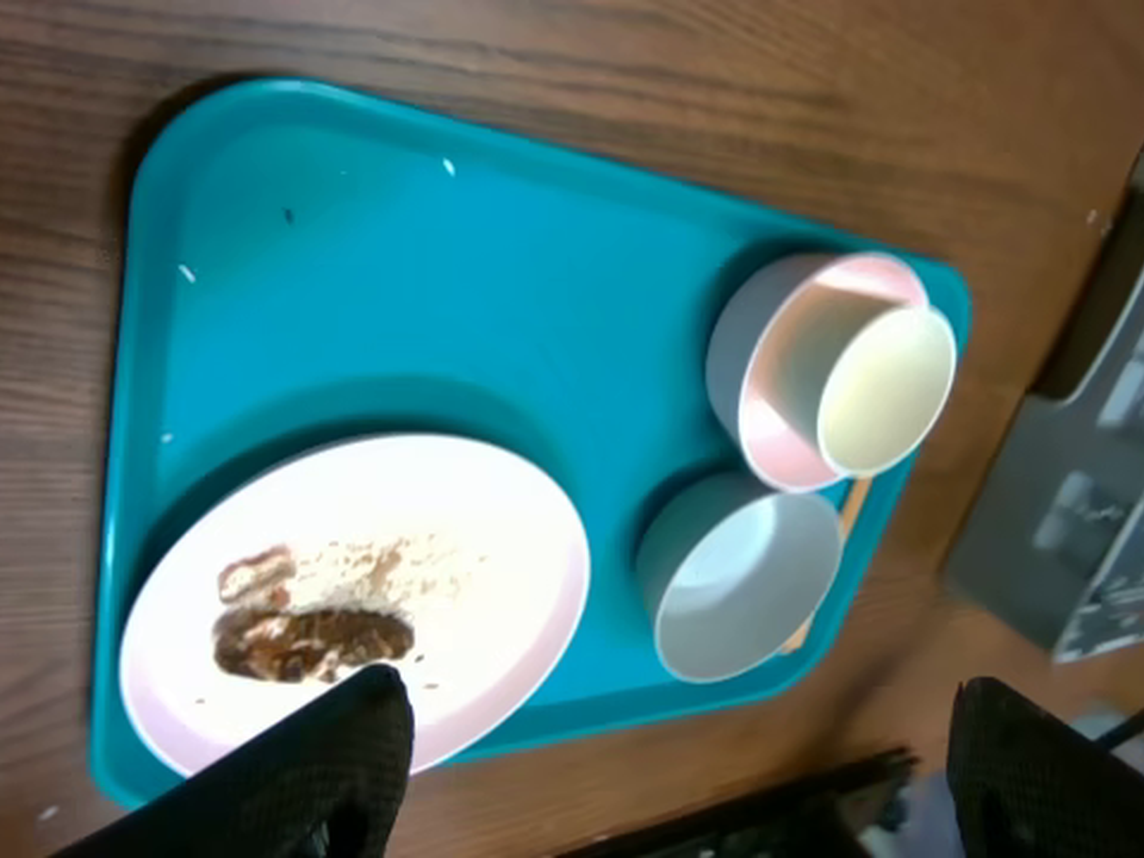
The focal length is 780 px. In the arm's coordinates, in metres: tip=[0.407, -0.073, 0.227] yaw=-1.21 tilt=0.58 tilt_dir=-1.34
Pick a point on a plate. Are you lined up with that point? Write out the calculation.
Plate: at (434, 489)
Going straight down, the gripper lands at: (320, 243)
Offset right in the picture ≈ 0.022 m
Offset up in the picture ≈ -0.104 m
Picture right, in the arm's axes = (cos(yaw), sin(yaw)) = (cos(-1.21), sin(-1.21)) = (0.353, -0.936)
Picture up, in the arm's axes = (-sin(yaw), cos(yaw)) = (0.936, 0.353)
Move = offset right × picture right + offset up × picture up = 0.022 × (0.353, -0.936) + (-0.104) × (0.936, 0.353) = (-0.090, -0.057) m
New position = tip + move = (0.407, -0.073) + (-0.090, -0.057) = (0.317, -0.130) m
Distance to move = √((-0.090)² + (-0.057)²) = 0.107 m
Lined up (within 0.02 m)? 0.107 ≥ 0.02, so no
